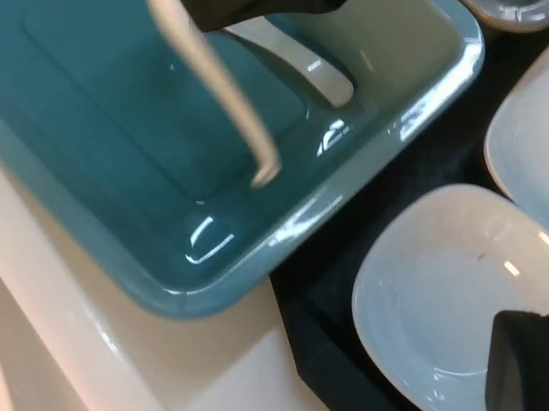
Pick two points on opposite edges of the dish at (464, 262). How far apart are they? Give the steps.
True size ~ 12.2 cm
Edges: (387, 378), (541, 230)
Size in the image = sqrt((541 - 387)**2 + (378 - 230)**2) = 214 px
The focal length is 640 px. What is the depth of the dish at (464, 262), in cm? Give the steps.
Distance from the camera = focal length * true size / size in the image = 640 * 12.2 / 214 = 36.5 cm
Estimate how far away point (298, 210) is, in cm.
30.0
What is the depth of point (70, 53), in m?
0.402
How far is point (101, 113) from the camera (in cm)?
39.2
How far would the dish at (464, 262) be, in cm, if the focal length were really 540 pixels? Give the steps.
Distance from the camera = focal length * true size / size in the image = 540 * 12.2 / 214 = 30.8 cm
